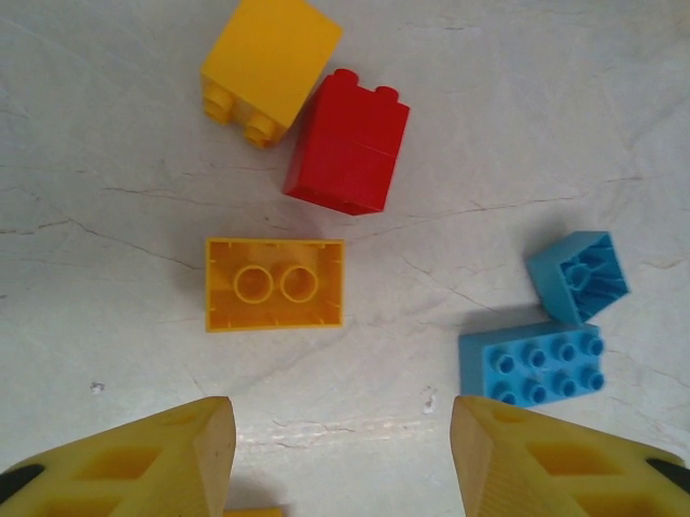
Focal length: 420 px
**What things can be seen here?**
There are yellow, red and blue plastic bricks, a pale surface and two yellow gripper fingers.

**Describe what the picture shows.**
A gripper's two yellow fingers reach over a pale, cracked-looking surface with yellow, red and blue toy bricks scattered on it.

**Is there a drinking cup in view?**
No, there isn't.

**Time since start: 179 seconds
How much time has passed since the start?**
179 seconds have passed since the start.

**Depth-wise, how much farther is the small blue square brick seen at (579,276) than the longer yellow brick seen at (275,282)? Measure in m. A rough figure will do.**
around 0.05 m

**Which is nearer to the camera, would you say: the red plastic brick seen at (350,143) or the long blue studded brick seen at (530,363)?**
the red plastic brick

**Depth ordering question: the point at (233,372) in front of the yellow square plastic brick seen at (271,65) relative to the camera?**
nope

